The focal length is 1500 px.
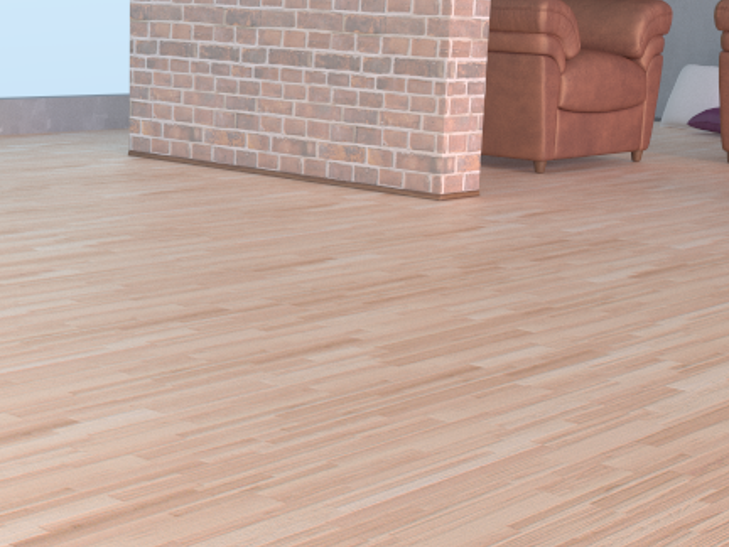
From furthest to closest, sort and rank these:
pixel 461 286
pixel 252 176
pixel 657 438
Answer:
pixel 252 176, pixel 461 286, pixel 657 438

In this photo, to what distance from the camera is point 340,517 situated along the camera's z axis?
1744 millimetres

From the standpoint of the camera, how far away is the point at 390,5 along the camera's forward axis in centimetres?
462

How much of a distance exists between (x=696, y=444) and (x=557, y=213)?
234 centimetres

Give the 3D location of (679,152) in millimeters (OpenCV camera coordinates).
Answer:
(1334, -507, 6434)

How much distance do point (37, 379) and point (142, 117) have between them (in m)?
3.18

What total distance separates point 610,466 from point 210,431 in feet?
1.80

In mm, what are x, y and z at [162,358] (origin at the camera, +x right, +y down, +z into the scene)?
(-334, 141, 2470)

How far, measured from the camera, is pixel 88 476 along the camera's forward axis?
185cm

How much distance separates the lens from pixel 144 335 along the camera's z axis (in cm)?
264

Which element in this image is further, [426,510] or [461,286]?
[461,286]

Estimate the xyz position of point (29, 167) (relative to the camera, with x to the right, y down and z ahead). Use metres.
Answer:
(-1.11, -0.35, 4.97)

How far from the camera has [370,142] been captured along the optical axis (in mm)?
4733

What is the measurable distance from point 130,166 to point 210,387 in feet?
9.65

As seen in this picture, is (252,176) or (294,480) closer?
(294,480)

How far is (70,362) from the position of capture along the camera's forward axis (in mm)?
2422

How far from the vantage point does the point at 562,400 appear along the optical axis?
231 centimetres

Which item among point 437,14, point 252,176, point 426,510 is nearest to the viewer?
point 426,510

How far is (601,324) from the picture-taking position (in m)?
2.89

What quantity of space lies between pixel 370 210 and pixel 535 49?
128cm

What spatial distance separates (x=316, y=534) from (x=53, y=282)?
1.53 meters

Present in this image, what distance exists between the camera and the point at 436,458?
1990mm

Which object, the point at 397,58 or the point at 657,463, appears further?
the point at 397,58
